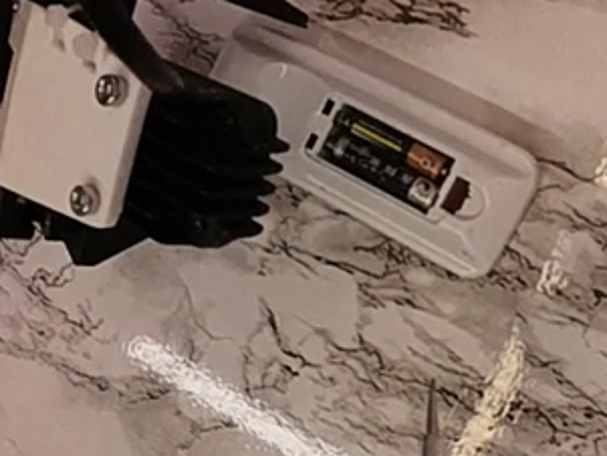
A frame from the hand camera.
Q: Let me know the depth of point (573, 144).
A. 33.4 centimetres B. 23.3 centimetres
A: B
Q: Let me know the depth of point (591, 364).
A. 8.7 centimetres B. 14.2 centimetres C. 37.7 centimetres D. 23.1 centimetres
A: D
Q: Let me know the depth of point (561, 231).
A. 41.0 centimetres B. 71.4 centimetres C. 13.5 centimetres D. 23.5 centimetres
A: D
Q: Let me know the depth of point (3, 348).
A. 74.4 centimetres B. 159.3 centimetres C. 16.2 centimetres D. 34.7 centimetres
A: D
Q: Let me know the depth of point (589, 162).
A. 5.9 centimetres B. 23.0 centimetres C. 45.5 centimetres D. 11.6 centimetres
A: B
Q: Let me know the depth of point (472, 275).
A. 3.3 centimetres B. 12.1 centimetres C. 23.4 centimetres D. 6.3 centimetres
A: C
